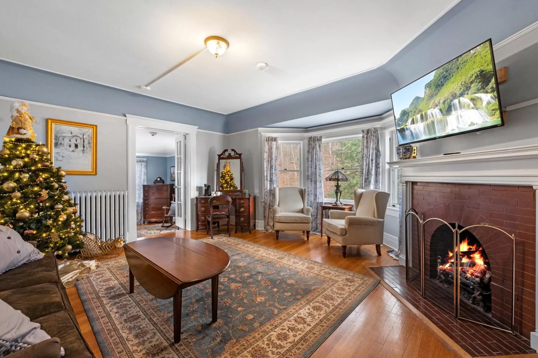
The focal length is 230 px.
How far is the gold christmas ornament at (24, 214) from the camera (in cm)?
255.1
